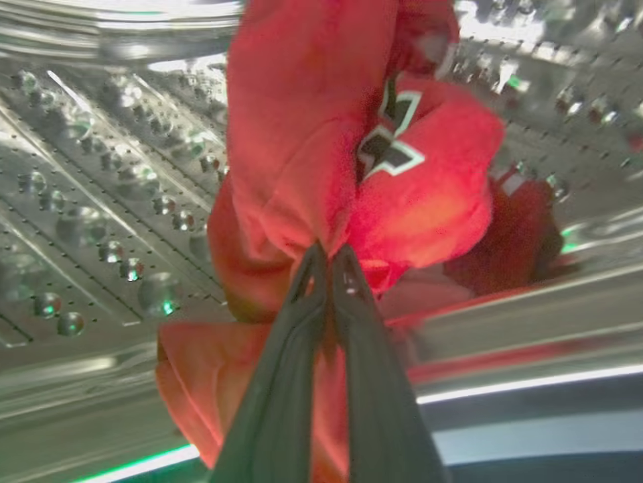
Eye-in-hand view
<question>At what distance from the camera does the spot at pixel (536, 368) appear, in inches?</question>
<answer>Approximately 3.8 inches.</answer>
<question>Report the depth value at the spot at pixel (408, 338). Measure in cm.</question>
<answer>Approximately 12.0 centimetres.</answer>
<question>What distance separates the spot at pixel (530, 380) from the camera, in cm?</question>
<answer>Approximately 9.5 centimetres.</answer>
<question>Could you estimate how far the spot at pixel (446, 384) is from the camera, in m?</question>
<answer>Approximately 0.107 metres.</answer>
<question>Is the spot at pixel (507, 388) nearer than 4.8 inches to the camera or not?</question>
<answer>Yes.</answer>
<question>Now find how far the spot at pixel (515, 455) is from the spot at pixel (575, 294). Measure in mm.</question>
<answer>Approximately 52 millimetres.</answer>
